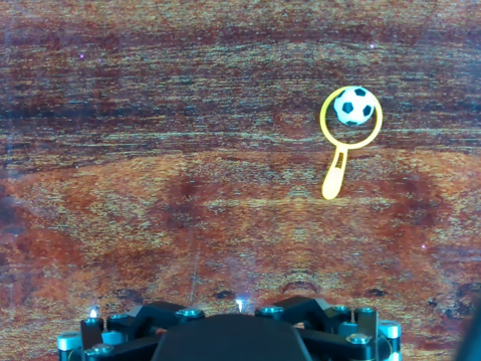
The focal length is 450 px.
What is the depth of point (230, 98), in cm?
43.4
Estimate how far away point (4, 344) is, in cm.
43.7
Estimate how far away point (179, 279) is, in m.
0.437
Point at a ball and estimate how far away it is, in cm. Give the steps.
Position in the image: (354, 102)
Endpoints: (333, 106), (374, 106)
Size in the image = 374 − 333 = 41 px
Physical size ≈ 3.5 cm
Depth = focal length × physical size / size in the image = 450 × 3.5 / 41 = 38.4 cm
